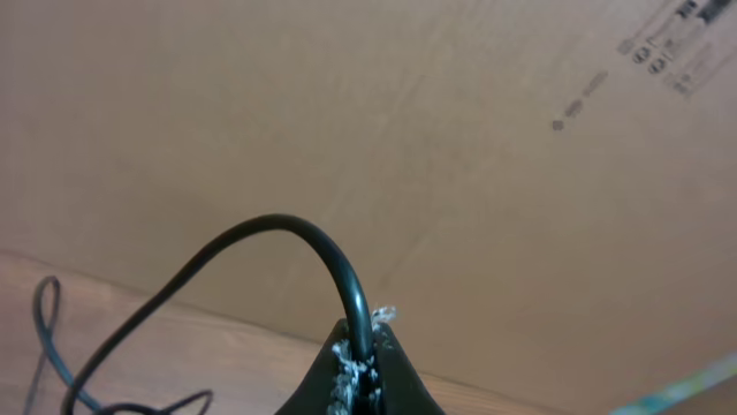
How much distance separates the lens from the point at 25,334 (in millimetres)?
486

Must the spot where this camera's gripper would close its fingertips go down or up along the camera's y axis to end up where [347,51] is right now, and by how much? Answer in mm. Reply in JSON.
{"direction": "up", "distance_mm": 199}

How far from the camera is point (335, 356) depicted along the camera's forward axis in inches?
2.84

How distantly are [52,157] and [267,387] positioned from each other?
1.414 feet

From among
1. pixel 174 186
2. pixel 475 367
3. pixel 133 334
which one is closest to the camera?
pixel 174 186

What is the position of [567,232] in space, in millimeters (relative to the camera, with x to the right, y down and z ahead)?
(284, 35, 537)

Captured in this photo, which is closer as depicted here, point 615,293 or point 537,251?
point 537,251

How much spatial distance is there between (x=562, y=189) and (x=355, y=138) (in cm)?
28.3

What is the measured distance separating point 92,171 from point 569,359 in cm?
84.6

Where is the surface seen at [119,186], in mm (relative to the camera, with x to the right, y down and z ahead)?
(-327, -29, 484)

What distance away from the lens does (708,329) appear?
665 mm

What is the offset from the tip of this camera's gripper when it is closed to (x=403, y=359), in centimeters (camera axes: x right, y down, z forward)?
(0.8, -0.5, -2.3)

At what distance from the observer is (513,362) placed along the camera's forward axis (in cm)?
71.9

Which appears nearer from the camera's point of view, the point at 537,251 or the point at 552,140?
the point at 552,140

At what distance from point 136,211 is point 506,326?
61.3 cm

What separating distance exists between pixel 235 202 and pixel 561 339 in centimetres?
61.1

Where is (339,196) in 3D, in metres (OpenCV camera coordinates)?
(-0.040, -0.015, 0.498)

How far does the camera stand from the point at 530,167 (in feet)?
1.562

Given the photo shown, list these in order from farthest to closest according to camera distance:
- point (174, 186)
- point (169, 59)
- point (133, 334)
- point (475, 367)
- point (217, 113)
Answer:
point (475, 367) > point (133, 334) > point (174, 186) > point (217, 113) > point (169, 59)

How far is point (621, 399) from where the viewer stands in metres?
0.802

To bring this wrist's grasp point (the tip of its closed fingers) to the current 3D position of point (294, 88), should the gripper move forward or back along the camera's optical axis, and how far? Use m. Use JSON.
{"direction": "forward", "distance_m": 0.320}

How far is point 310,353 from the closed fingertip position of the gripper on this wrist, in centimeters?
61.2

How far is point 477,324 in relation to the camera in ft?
2.141

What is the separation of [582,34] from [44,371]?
2.439ft

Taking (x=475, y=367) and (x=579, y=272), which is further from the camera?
(x=475, y=367)

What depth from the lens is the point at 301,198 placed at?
499mm

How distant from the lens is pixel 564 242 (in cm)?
54.7
